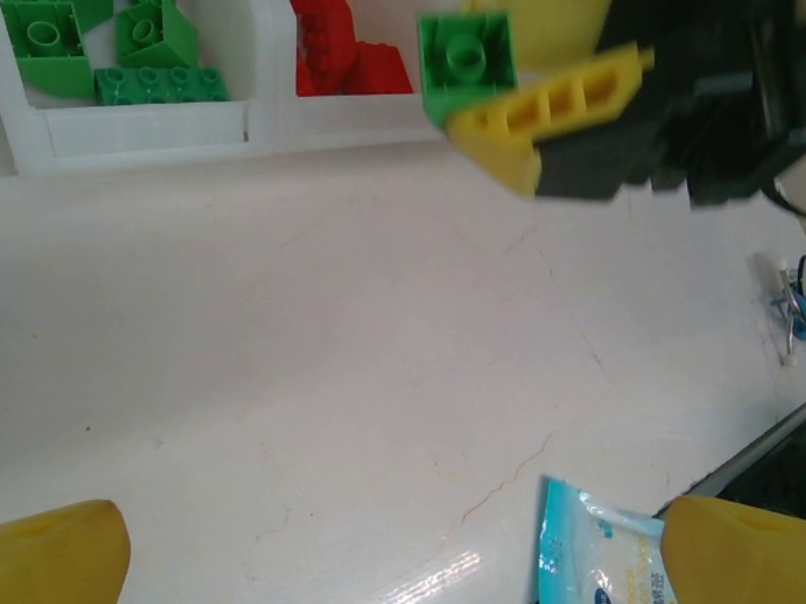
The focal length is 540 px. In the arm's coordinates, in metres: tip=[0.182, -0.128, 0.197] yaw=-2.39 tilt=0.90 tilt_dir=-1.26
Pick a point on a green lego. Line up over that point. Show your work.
Green lego: at (467, 62)
Going straight down, the gripper lands at: (204, 521)
Error right in the image ~ 0.044 m
Error up in the image ~ 0.145 m
Image right, in the arm's axes = (cos(yaw), sin(yaw)) = (cos(-2.39), sin(-2.39)) = (-0.731, -0.683)
Image up, in the arm's axes = (-sin(yaw), cos(yaw)) = (0.683, -0.731)
Move = error right * image right + error up * image up = 0.044 * (-0.731, -0.683) + 0.145 * (0.683, -0.731) = (0.067, -0.136) m
New position = tip + move = (0.182, -0.128) + (0.067, -0.136) = (0.249, -0.264) m
Length of the move = sqrt(0.067**2 + (-0.136)**2) = 0.152 m
Lined up before the move (within 0.02 m)? 0.152 >= 0.02, so no
